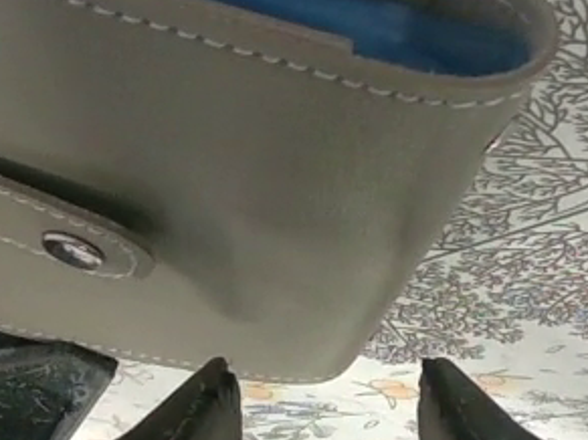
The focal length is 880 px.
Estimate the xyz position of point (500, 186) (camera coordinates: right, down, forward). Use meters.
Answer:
(0.033, -0.005, 0.138)

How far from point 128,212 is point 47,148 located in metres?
0.016

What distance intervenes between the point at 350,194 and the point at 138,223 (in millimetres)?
37

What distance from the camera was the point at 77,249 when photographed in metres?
0.136

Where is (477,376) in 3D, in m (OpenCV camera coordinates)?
(0.046, 0.039, 0.215)

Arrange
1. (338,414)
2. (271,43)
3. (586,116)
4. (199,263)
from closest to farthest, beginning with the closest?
1. (271,43)
2. (586,116)
3. (199,263)
4. (338,414)

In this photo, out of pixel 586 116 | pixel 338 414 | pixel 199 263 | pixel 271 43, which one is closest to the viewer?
pixel 271 43

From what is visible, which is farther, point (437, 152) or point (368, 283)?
point (368, 283)

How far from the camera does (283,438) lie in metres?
0.305

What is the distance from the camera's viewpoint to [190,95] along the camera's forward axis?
10.2 centimetres

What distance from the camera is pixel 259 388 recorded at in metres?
0.257

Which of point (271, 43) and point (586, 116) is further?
point (586, 116)

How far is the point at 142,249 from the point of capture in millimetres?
133

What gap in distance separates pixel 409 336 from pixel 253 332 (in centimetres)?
5.4

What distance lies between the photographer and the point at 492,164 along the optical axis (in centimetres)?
13.4

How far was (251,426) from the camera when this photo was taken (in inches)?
11.75

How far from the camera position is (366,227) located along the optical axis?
0.385 ft

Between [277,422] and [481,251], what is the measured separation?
0.149m

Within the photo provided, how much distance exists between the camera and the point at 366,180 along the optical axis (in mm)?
108

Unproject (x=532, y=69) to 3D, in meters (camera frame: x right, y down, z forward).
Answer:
(0.026, -0.016, 0.094)

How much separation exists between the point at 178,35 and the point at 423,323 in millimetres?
114

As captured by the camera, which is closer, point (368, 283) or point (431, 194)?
point (431, 194)
